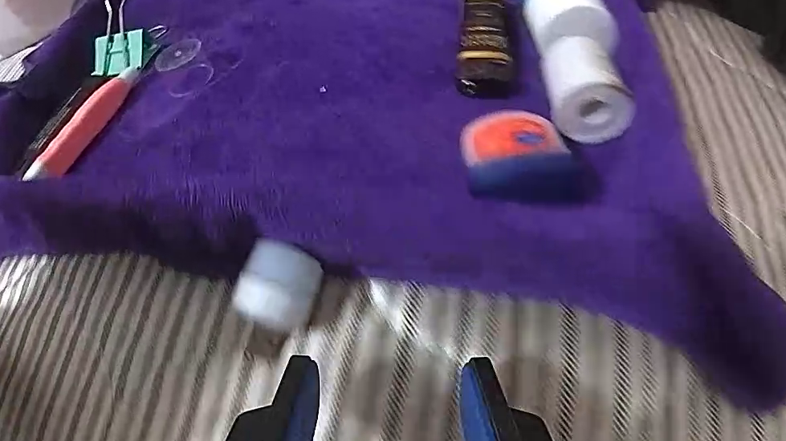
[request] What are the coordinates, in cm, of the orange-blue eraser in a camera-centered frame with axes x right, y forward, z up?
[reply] 4.0, 14.8, 2.8
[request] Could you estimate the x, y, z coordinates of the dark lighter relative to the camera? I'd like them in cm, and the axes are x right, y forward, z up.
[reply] 4.2, 20.0, 8.7
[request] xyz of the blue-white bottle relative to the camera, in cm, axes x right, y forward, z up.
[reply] 6.9, 17.5, 8.2
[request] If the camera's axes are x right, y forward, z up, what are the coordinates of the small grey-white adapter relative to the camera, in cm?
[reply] -3.2, 13.8, -1.3
